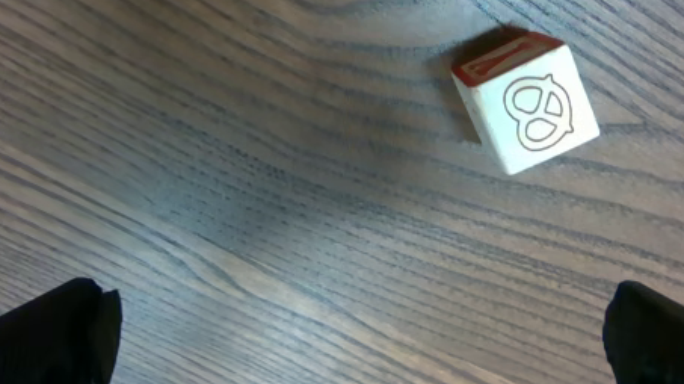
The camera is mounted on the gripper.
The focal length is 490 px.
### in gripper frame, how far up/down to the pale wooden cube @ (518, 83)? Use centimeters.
up: 2.4

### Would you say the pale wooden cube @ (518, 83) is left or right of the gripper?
right

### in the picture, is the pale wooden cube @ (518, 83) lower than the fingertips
no

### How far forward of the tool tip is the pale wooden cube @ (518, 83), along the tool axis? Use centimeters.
6.0

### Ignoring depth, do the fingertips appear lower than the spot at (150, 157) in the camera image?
yes

